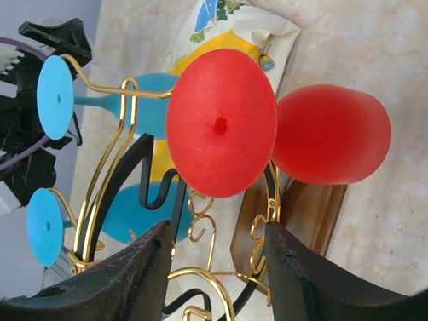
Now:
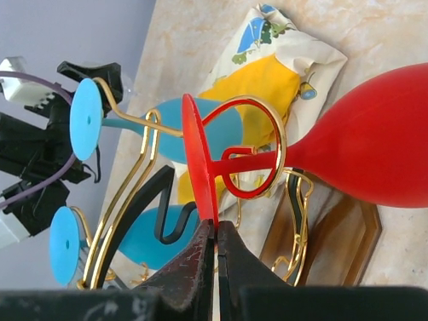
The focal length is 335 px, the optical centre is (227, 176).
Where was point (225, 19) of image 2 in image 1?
[178, 1]
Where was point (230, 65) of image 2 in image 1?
[189, 44]
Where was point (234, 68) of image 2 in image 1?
[193, 47]
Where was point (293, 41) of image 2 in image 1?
[249, 16]
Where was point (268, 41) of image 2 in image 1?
[224, 17]
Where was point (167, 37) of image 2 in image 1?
[120, 23]
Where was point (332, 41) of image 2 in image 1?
[284, 13]
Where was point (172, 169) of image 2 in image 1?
[152, 137]
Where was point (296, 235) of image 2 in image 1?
[269, 199]
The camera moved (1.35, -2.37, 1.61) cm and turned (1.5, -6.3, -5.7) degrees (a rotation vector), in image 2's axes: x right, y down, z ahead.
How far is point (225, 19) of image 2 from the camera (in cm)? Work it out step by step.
In image 1: (178, 1)
Lens distortion: small
Corrected for the turn = (178, 1) rotated by (-1.5, 6.3, 5.7) degrees = (232, 11)
Parallax in y = 11 - 19 = -8 px, too small to triangulate
Depth ≈ 60.7 cm
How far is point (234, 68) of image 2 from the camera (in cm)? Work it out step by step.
In image 1: (193, 47)
Lens distortion: small
Corrected for the turn = (193, 47) rotated by (-1.5, 6.3, 5.7) degrees = (242, 56)
Parallax in y = 56 - 68 = -12 px
Pixels from centre = 56 - 176 = -120 px
Depth = (focal length * move down - pixels from centre * move ahead) / parallax = (335 * (-2.37) - (-120) * 1.61) / (-12) = (-793.95 - (-193.2)) / (-12) = -600.75 / (-12) = 50.1 cm
